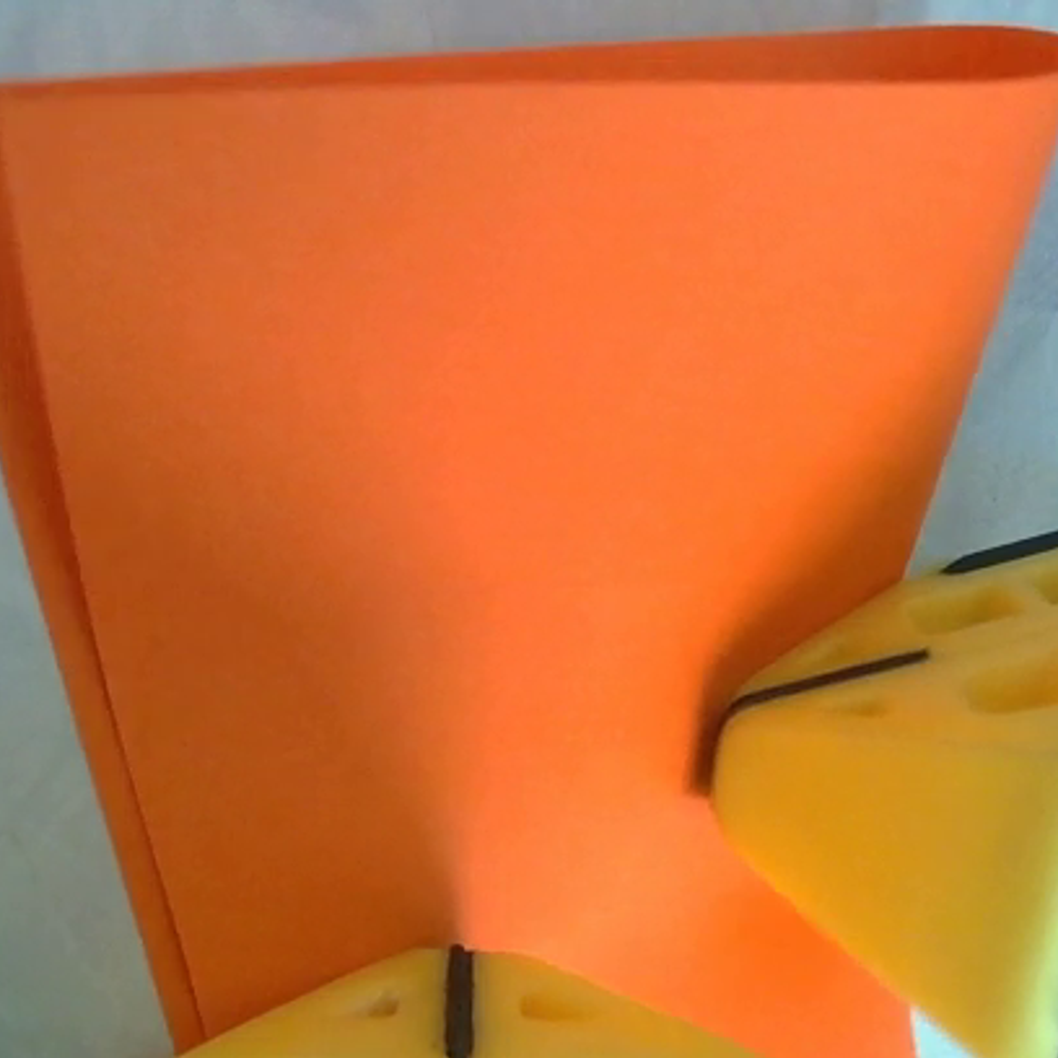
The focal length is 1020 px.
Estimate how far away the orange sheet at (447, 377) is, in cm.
7.8
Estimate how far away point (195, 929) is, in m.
0.073
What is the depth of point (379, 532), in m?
0.072
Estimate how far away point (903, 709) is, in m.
0.096
